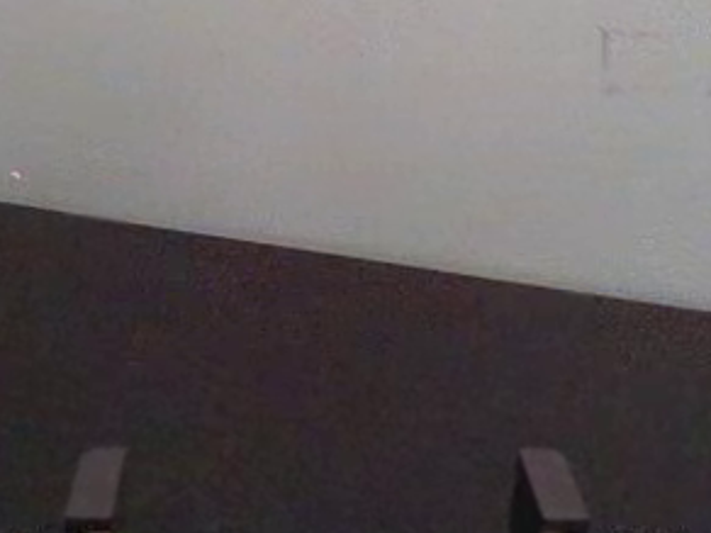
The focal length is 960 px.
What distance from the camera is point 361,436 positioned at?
13.24 inches

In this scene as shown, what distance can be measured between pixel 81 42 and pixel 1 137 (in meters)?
0.068

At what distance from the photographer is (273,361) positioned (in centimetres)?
36.4

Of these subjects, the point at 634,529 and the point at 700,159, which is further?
the point at 700,159

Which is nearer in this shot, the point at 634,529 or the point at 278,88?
the point at 634,529

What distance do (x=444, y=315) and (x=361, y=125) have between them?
0.281ft

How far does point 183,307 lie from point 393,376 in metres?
0.089

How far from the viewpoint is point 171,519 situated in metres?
0.299

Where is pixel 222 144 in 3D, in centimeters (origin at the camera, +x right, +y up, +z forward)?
(-5.9, 5.4, 41.6)

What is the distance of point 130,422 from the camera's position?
331mm

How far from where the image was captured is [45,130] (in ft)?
1.398

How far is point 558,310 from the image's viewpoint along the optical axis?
40.7 cm

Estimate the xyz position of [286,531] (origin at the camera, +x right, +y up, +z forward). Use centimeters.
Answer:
(-2.2, -8.0, 30.0)

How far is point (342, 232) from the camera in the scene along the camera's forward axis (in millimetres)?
432

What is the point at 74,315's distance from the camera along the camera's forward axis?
0.375 meters

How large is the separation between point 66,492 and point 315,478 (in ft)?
0.260

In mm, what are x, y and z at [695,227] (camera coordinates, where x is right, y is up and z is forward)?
(139, 17, 405)

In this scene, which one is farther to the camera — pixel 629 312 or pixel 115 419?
pixel 629 312

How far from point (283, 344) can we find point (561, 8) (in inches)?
6.53

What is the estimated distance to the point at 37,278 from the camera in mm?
392

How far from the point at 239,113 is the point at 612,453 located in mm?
199
